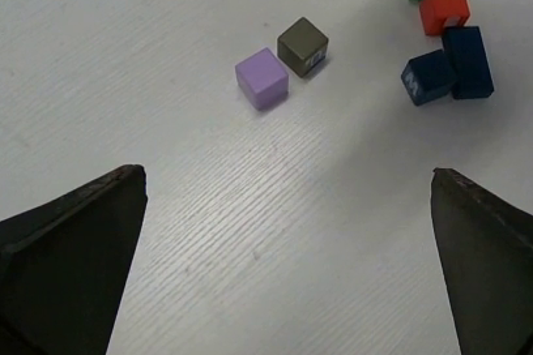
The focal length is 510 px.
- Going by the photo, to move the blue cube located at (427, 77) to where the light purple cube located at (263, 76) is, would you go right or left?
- left
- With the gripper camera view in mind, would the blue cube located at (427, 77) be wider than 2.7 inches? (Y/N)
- N
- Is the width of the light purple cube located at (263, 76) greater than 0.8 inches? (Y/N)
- Y
